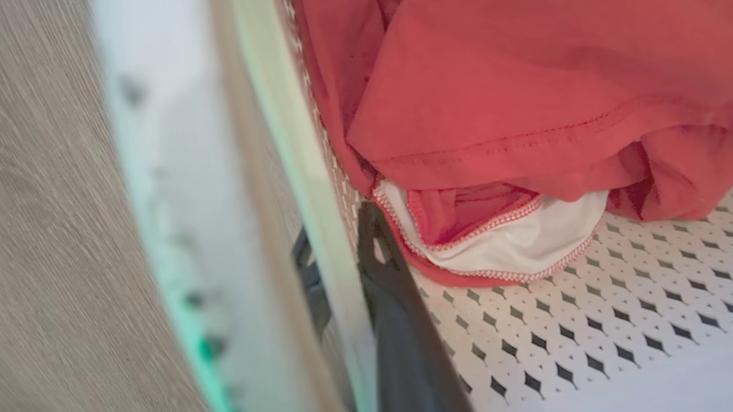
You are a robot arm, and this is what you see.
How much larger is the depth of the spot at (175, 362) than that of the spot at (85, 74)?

0.097 meters.

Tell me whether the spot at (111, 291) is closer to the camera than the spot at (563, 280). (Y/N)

N.

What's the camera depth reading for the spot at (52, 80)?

0.269 meters.

